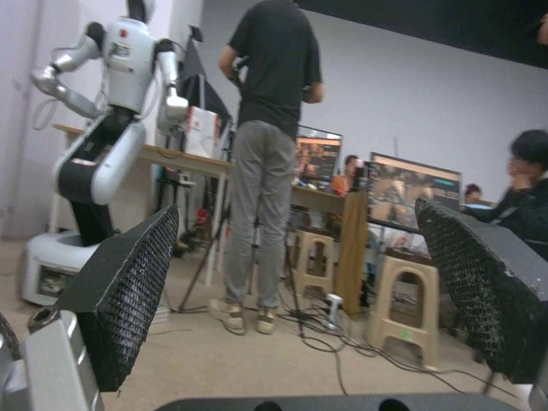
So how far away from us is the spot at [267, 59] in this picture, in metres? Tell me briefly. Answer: Somewhere near 1.45m.
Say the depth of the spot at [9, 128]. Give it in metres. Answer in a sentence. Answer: It's about 1.92m away.
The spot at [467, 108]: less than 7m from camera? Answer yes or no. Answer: yes
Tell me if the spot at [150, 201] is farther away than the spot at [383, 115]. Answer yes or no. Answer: no
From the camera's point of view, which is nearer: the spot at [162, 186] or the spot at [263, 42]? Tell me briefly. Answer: the spot at [263, 42]
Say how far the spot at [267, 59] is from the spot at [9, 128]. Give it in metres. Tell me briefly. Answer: Estimated: 1.83m.
